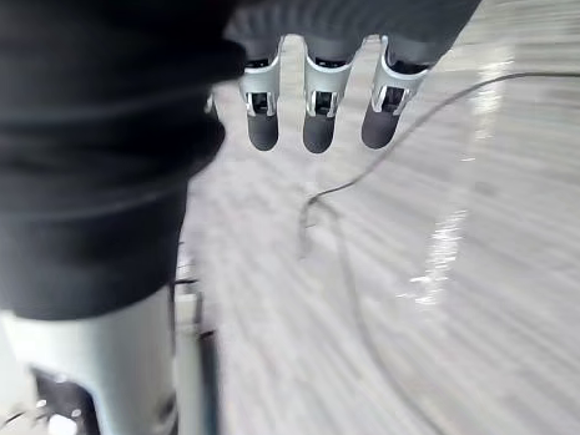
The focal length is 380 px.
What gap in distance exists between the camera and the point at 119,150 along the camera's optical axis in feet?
0.191

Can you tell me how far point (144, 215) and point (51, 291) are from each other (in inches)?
0.96

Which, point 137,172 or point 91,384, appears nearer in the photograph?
point 137,172

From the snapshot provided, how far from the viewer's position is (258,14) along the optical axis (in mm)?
78

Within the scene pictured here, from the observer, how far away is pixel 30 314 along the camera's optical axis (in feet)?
0.245

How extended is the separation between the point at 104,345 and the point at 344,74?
0.123 meters

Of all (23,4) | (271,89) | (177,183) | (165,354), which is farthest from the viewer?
(271,89)

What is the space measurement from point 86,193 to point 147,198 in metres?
0.010

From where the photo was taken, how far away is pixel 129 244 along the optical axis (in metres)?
0.071

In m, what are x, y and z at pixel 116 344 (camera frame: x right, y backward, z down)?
(-0.039, -0.083, 0.029)

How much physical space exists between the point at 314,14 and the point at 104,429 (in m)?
0.130

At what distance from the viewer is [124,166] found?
0.192 ft

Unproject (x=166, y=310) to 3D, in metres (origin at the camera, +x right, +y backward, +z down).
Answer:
(-0.032, -0.094, 0.024)

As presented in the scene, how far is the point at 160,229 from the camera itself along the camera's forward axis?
0.244ft

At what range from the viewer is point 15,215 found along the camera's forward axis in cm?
5.8

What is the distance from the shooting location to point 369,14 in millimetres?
83

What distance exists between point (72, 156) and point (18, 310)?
0.041 m

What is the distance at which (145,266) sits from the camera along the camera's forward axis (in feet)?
0.254

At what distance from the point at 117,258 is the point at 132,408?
0.061 m

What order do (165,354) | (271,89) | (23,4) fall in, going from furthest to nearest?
(271,89), (165,354), (23,4)

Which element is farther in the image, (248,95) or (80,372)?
(248,95)

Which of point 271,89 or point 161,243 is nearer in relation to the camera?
point 161,243

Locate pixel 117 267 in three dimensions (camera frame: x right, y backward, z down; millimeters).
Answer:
(-34, -72, 10)
